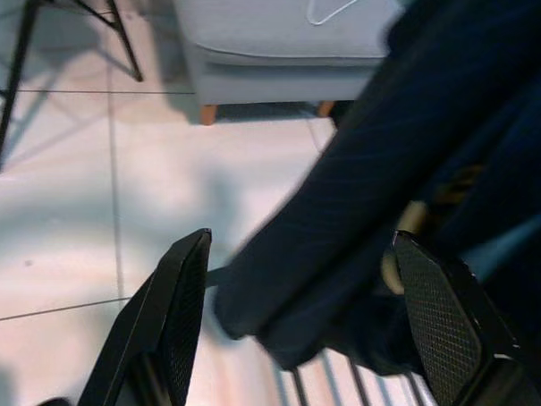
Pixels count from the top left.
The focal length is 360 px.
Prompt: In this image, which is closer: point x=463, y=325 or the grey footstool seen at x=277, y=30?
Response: That's point x=463, y=325.

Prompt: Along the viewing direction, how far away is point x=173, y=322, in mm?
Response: Point x=173, y=322 sits about 76 millimeters away.

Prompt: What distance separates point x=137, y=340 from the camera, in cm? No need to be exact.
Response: It's about 7 centimeters away.

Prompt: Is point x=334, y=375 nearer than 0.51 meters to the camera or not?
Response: no

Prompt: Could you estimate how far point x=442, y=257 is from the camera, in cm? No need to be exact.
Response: About 9 centimeters from the camera.

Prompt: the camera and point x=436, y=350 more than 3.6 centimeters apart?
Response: yes

